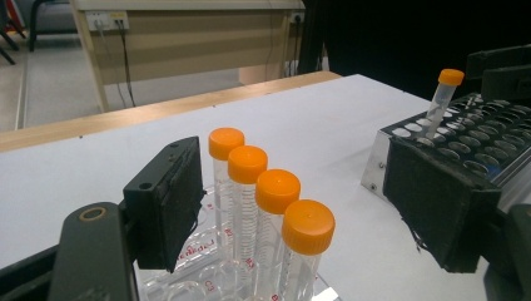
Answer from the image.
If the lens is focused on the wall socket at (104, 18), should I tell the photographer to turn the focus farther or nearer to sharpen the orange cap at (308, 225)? nearer
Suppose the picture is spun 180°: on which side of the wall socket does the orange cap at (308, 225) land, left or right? left
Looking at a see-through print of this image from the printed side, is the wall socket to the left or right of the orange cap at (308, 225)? left
